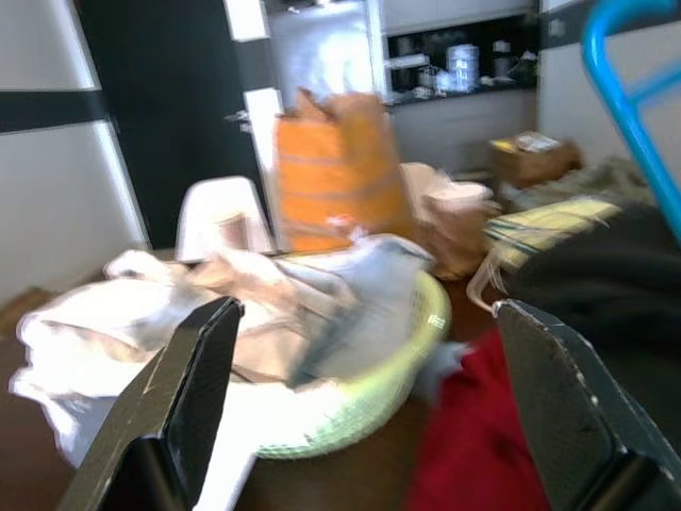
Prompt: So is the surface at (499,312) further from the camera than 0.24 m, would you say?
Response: no

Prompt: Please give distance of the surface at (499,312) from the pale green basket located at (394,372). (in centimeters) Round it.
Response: 23 cm

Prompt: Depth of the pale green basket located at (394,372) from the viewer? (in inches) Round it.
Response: 13 in

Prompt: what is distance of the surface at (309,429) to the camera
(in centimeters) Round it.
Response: 28 cm

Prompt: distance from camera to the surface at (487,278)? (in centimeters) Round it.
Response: 64 cm

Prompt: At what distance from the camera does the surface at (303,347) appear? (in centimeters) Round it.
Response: 45 cm

